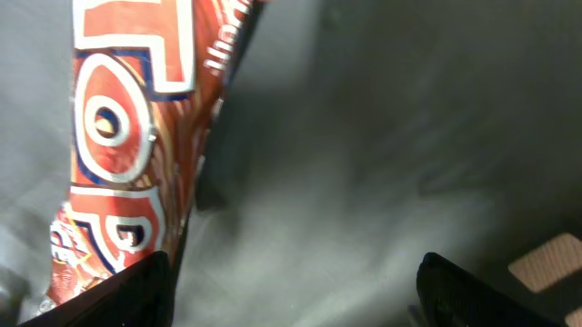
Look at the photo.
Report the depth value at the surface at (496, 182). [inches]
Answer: 4.8 in
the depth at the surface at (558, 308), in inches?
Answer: 3.9 in
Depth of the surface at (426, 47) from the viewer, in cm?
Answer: 10.1 cm
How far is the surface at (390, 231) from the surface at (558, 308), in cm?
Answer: 5.9 cm
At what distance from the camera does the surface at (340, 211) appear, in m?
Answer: 0.120 m
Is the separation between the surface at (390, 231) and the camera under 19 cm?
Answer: yes
